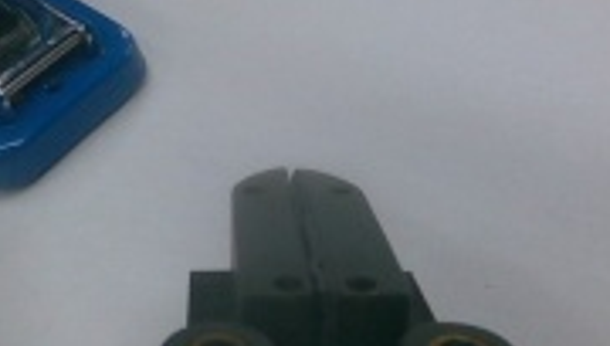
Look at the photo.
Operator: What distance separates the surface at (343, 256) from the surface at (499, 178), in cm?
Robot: Somewhere around 8.1 centimetres.
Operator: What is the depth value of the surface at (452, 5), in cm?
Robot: Looks like 19.0 centimetres.
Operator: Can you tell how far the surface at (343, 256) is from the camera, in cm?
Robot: The surface at (343, 256) sits about 8.4 centimetres away.
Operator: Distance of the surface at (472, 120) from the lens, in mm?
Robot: Roughly 167 millimetres.
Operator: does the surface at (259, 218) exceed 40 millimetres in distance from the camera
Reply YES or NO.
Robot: YES.
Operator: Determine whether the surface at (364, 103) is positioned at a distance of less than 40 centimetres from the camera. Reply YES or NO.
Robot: YES.
